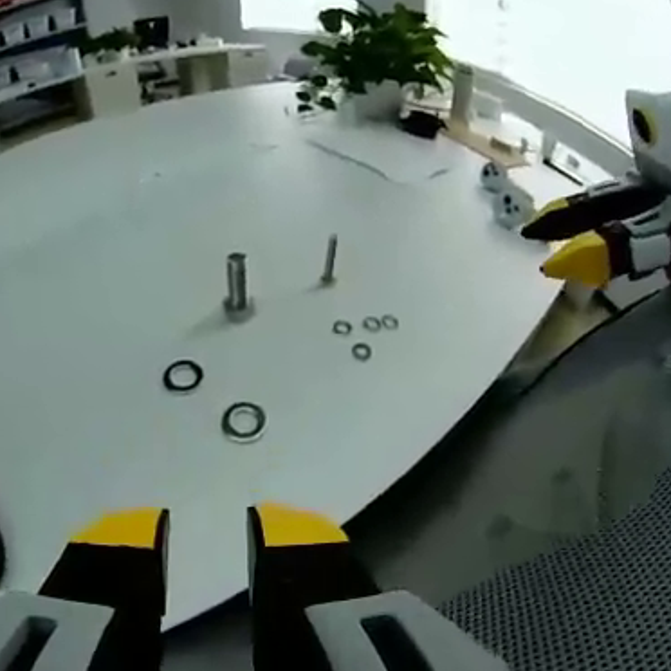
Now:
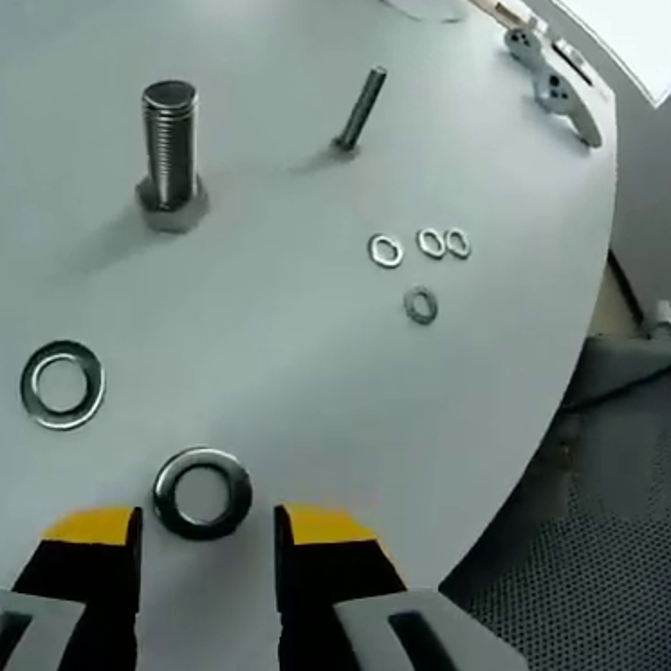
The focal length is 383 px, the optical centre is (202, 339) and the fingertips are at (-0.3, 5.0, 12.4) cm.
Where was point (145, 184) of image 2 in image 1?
[226, 299]
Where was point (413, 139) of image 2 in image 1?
[374, 269]
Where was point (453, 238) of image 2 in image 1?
[387, 318]
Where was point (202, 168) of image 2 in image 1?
[252, 294]
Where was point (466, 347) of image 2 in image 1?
[389, 371]
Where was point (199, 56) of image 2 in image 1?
[255, 224]
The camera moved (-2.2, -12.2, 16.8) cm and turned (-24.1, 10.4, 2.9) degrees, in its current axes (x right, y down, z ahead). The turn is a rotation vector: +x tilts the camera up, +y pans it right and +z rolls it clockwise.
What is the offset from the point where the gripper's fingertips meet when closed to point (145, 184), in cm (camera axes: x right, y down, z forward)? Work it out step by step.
In image 1: (226, 299)
Lens distortion: too large to triangulate
Depth by eye ~ 15.8 cm
Right of the camera ~ -2.5 cm
Down from the camera ~ -6.8 cm
Offset = (right, down, depth) - fingertips = (-2.5, -6.8, 15.8) - (-0.3, 5.0, 12.4) = (-2.2, -11.8, 3.4) cm
Would the fingertips close on that exact spot? no
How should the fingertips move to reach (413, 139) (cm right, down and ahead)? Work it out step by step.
In image 1: (374, 269)
Lens distortion: too large to triangulate
Depth by eye ~ 20.1 cm
Right of the camera ~ 14.1 cm
Down from the camera ~ -13.3 cm
Offset = (right, down, depth) - fingertips = (14.1, -13.3, 20.1) - (-0.3, 5.0, 12.4) = (14.4, -18.3, 7.7) cm
Would the fingertips close on that exact spot? no
